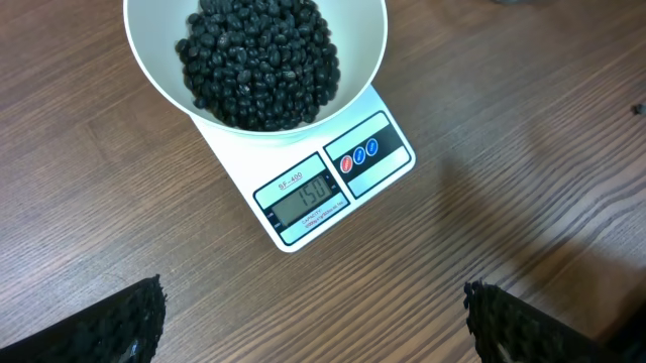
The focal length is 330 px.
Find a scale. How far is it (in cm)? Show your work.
Pixel: (306, 180)
Opposite edges: (239, 189), (379, 97)
Size in the image = sqrt((379 - 239)^2 + (189 - 97)^2) = 168 px
Real size ≈ 15.0 cm
Depth = focal length * real size / size in the image = 330 * 15.0 / 168 = 29.5 cm
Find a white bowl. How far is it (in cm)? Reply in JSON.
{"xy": [153, 16], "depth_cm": 22.3}
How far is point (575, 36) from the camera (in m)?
0.376
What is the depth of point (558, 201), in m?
0.344
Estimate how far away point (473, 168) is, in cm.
33.3
